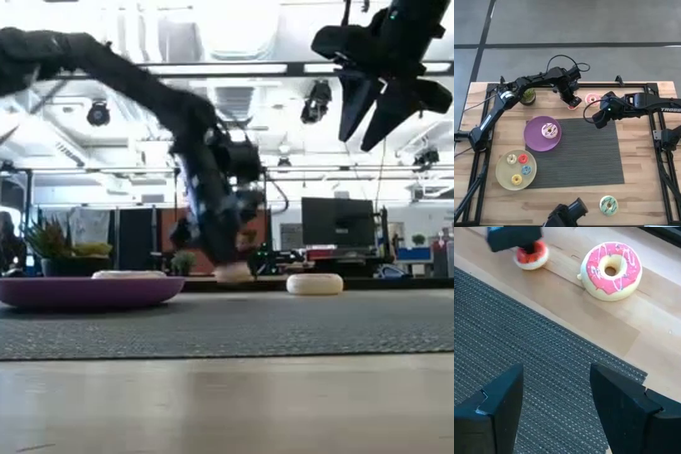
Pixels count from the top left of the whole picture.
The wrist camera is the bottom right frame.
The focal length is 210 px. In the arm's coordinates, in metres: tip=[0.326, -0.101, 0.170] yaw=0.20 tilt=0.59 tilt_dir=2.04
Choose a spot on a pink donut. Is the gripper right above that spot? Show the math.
Pink donut: at (611, 268)
Where the gripper would land: (571, 380)
Offset right in the picture ≈ 0.062 m
Offset up in the picture ≈ 0.158 m
Picture right, in the arm's axes = (cos(yaw), sin(yaw)) = (cos(0.20), sin(0.20)) = (0.980, 0.199)
Picture up, in the arm's axes = (-sin(yaw), cos(yaw)) = (-0.199, 0.980)
Move = offset right · picture right + offset up · picture up = 0.062 · (0.980, 0.199) + 0.158 · (-0.199, 0.980) = (0.029, 0.167) m
New position = tip + move = (0.326, -0.101) + (0.029, 0.167) = (0.355, 0.066) m
Length of the move = √(0.029² + 0.167²) = 0.169 m
Lined up (within 0.02 m)? 0.169 ≥ 0.02, so no
